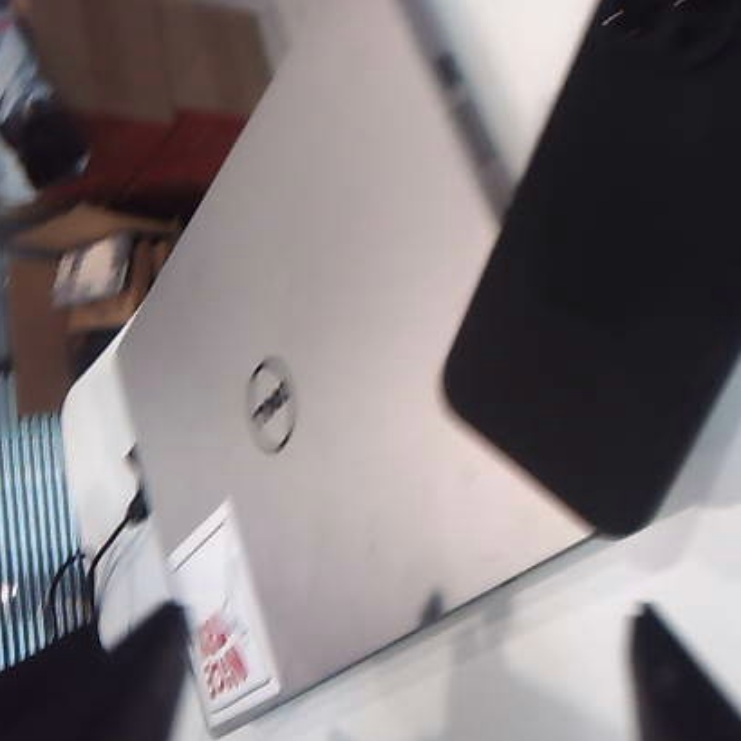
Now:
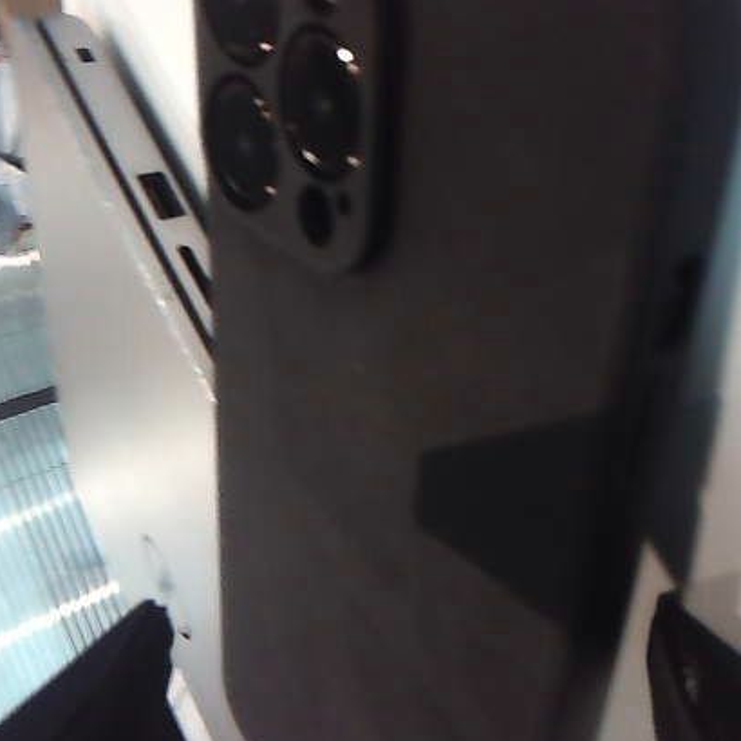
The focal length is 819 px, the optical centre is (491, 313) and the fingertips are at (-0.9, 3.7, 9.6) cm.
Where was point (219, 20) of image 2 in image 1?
out of view
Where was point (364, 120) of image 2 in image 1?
out of view
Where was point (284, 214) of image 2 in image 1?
[659, 38]
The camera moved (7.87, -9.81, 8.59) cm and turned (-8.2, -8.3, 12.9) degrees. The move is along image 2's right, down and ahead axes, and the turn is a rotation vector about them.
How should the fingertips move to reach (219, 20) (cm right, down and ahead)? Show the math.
Same point in image 1: out of view, so can't triangulate
Depth ≈ 10.5 cm
Right of the camera = (x - centre x) × depth / focal length = (219 - 491) × 10.5 / 819 = -3.5 cm
Down from the camera = (y - centre y) × depth / focal length = (20 - 313) × 10.5 / 819 = -3.8 cm
Offset = (right, down, depth) - fingertips = (-3.5, -3.8, 10.5) - (-0.9, 3.7, 9.6) = (-2.6, -7.5, 0.9) cm
Would closing now pinch that exact spot? no
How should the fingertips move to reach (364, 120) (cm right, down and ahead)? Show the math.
Same point in image 1: out of view, so can't triangulate
Depth ≈ 8.8 cm
Right of the camera = (x - centre x) × depth / focal length = (364 - 491) × 8.8 / 819 = -1.4 cm
Down from the camera = (y - centre y) × depth / focal length = (120 - 313) × 8.8 / 819 = -2.1 cm
Offset = (right, down, depth) - fingertips = (-1.4, -2.1, 8.8) - (-0.9, 3.7, 9.6) = (-0.5, -5.8, -0.8) cm
Would closing now pinch that exact spot? no
